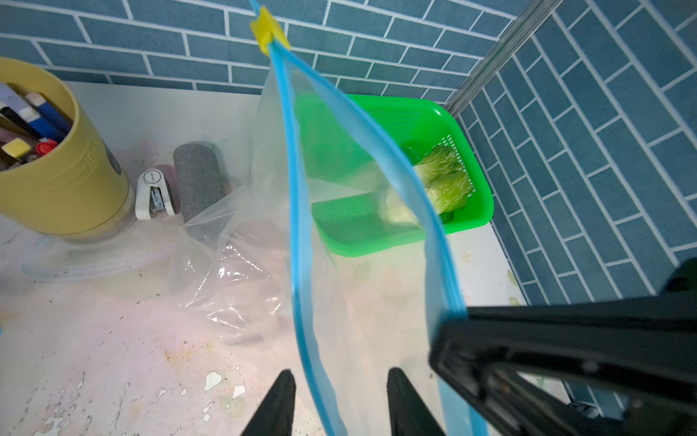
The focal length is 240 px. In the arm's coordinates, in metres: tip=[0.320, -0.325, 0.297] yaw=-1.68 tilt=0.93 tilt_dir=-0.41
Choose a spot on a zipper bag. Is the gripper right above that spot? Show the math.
Zipper bag: at (358, 272)
Where the gripper would land: (266, 353)
Offset right in the picture: about 0.142 m
Offset up in the picture: about 0.119 m
Picture right, in the arm's axes = (cos(yaw), sin(yaw)) = (cos(-1.68), sin(-1.68)) = (-0.109, -0.994)
Picture up, in the arm's axes = (-sin(yaw), cos(yaw)) = (0.994, -0.109)
Move = offset right * picture right + offset up * picture up = 0.142 * (-0.109, -0.994) + 0.119 * (0.994, -0.109) = (0.103, -0.154) m
New position = tip + move = (0.320, -0.325) + (0.103, -0.154) = (0.423, -0.479) m
Distance to move = sqrt(0.103^2 + (-0.154)^2) = 0.185 m
Lined up (within 0.02 m)? 0.185 >= 0.02, so no
